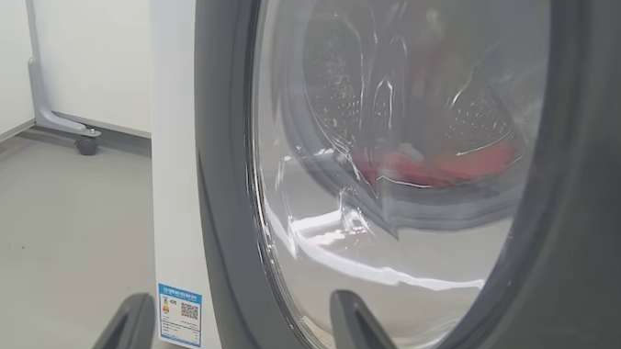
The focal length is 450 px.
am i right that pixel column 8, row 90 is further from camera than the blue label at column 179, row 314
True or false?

True

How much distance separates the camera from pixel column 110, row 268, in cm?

63.1

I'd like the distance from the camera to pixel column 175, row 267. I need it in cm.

53.2

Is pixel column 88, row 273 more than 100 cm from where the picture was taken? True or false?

False

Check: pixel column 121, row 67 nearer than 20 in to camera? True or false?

False

